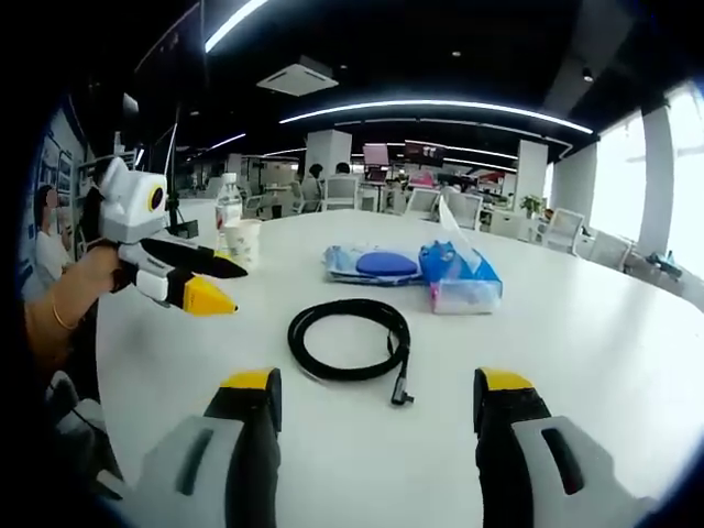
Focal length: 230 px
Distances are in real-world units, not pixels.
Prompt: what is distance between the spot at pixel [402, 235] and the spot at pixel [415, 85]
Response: About 416 cm, straight-line.

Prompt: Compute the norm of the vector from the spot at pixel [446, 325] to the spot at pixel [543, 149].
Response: 628 cm or so.

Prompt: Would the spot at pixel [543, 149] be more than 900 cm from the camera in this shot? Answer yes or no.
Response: no

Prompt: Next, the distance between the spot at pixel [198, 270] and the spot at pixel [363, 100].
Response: About 480 cm apart.

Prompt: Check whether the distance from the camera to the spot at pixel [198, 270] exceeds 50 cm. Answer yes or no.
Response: no

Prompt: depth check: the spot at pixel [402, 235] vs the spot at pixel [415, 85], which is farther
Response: Probably the spot at pixel [415, 85].

